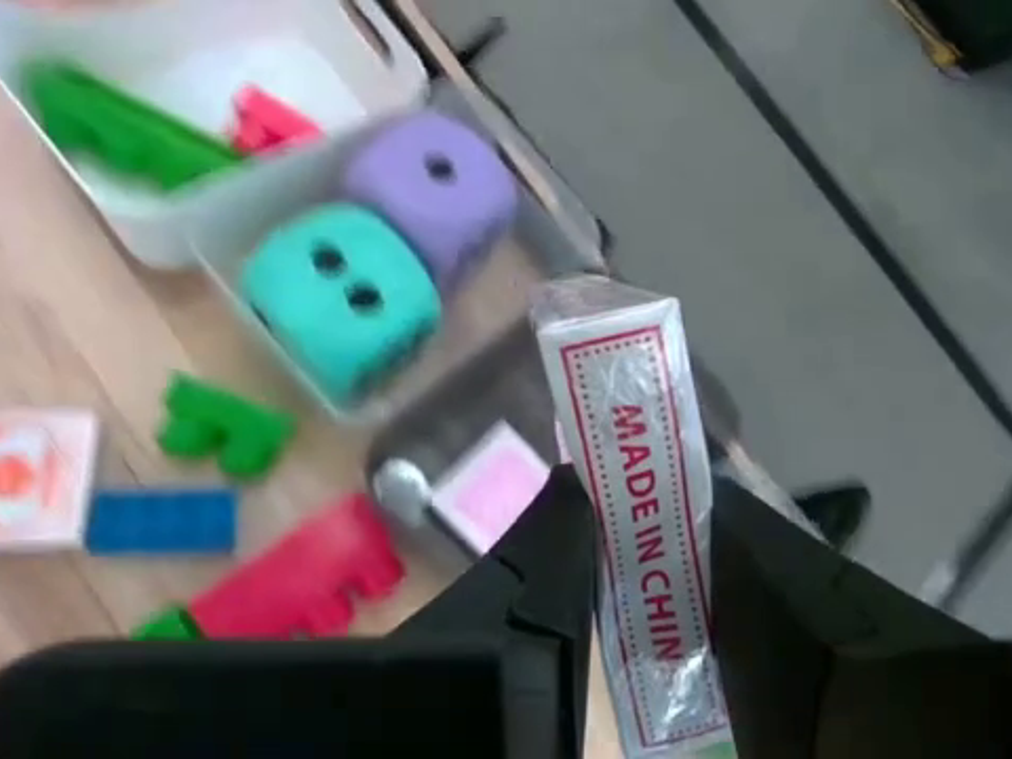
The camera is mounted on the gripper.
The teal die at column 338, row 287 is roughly 3.6 in across.
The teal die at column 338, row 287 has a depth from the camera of 13.6 in.
